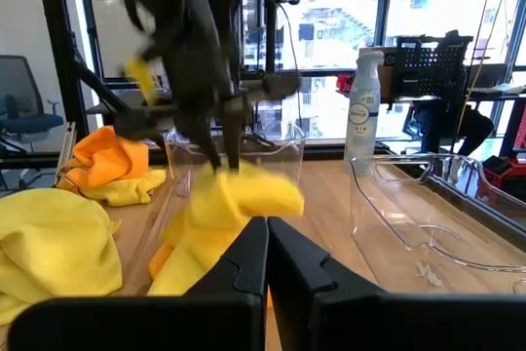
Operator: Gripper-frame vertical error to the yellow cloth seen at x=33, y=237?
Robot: It's 0.123 meters down in the gripper's frame.
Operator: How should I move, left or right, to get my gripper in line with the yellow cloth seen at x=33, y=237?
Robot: The yellow cloth seen at x=33, y=237? left.
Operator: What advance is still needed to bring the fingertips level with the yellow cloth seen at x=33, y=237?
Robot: 0.195 meters ahead.
